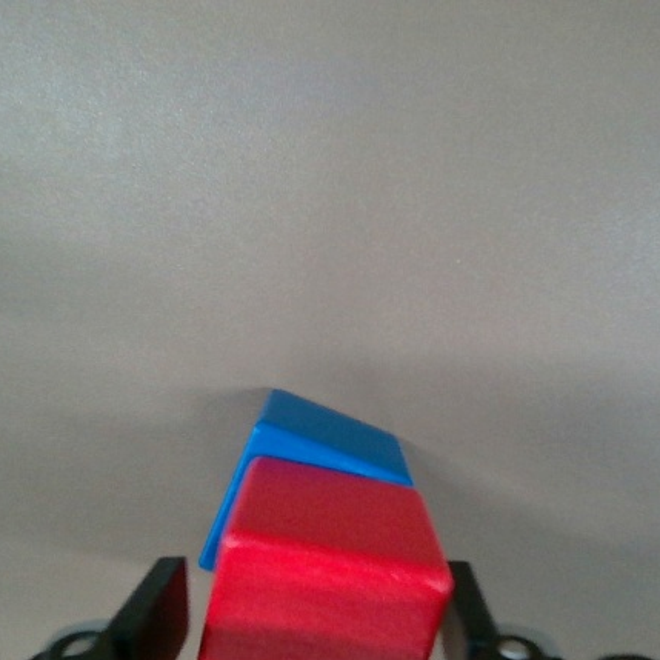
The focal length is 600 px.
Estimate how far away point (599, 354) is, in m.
0.219
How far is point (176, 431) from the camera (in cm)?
22.0
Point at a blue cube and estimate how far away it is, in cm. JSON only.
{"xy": [322, 448], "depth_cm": 17.7}
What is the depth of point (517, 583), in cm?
23.5
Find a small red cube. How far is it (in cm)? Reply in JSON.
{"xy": [319, 614], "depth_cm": 12.7}
